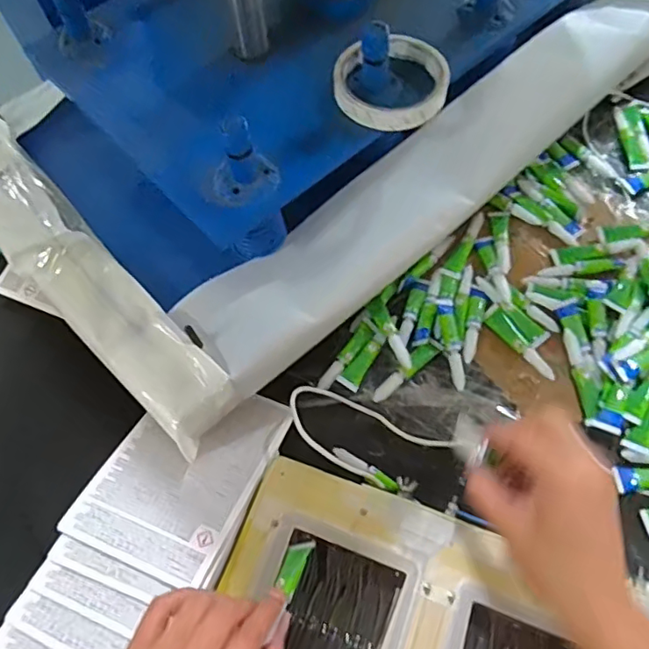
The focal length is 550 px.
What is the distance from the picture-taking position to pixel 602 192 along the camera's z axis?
0.571m

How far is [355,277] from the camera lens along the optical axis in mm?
458

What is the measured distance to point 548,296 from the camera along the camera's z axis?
1.649 ft

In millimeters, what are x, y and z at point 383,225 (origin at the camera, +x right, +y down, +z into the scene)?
(50, -84, 467)

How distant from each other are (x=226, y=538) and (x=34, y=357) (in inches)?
10.06

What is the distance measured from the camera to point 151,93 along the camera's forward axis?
457 millimetres

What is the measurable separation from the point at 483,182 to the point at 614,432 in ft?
0.776

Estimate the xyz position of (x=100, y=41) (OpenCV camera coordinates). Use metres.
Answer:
(-0.195, -0.246, 0.481)

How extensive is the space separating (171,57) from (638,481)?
20.58 inches

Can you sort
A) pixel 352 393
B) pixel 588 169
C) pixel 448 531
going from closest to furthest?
pixel 448 531 < pixel 352 393 < pixel 588 169

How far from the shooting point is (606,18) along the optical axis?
0.533 meters

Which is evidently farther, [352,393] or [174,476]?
[352,393]

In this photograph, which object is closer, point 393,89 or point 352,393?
point 393,89

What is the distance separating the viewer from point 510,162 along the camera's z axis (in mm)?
508

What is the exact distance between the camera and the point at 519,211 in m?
0.546

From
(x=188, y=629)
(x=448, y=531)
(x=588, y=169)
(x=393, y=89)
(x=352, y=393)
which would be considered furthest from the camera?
(x=588, y=169)

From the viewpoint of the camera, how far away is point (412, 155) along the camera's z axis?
476mm

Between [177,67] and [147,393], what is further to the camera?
[177,67]

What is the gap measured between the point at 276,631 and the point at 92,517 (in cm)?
15.8

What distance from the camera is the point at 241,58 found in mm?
467

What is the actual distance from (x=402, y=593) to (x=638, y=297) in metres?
0.322

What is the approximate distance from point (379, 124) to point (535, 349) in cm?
23.7

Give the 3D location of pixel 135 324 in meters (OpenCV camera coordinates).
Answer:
(-0.148, 0.000, 0.433)
